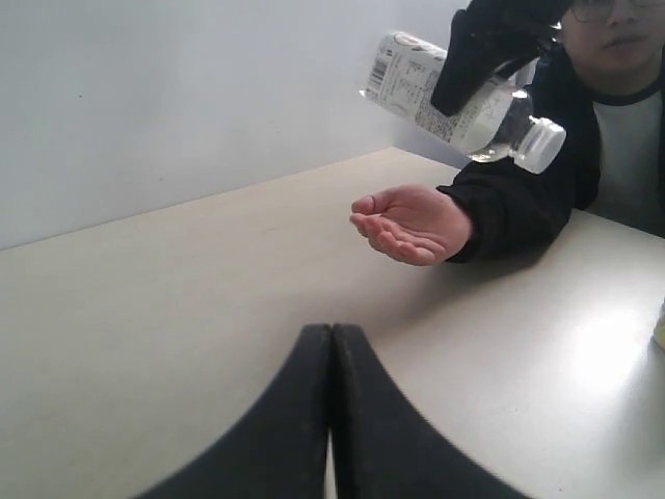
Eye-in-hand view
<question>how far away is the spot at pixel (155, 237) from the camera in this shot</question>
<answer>approximately 650 millimeters</answer>
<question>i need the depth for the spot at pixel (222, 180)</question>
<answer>approximately 788 millimeters</answer>
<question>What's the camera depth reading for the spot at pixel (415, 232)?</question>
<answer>approximately 514 millimeters</answer>
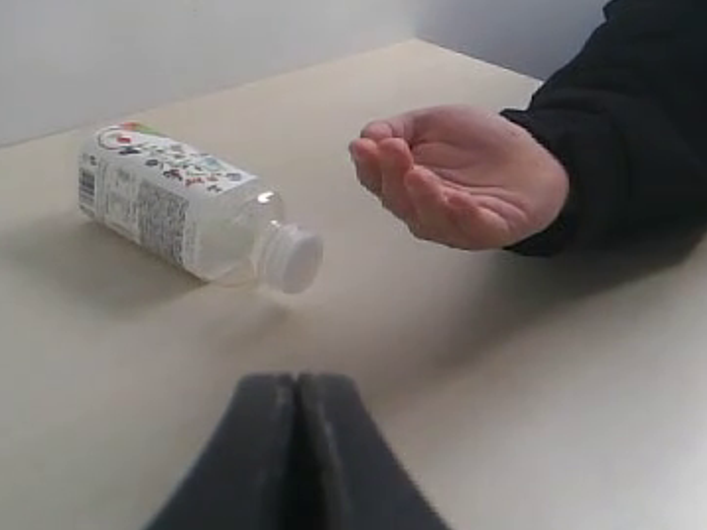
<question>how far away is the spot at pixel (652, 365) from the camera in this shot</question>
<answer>approximately 570 millimeters</answer>
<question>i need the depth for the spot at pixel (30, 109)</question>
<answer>approximately 729 millimeters</answer>
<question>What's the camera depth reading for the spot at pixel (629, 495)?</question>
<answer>approximately 475 millimeters</answer>
